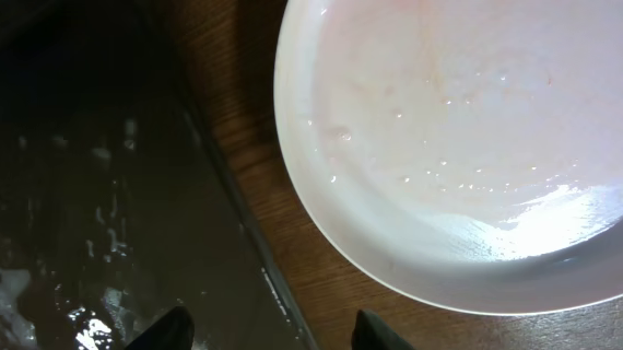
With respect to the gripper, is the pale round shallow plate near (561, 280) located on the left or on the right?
Right
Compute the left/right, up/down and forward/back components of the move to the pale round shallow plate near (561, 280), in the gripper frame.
Right 13.1 cm, down 2.9 cm, forward 5.7 cm
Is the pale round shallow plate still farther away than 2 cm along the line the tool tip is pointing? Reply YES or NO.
YES
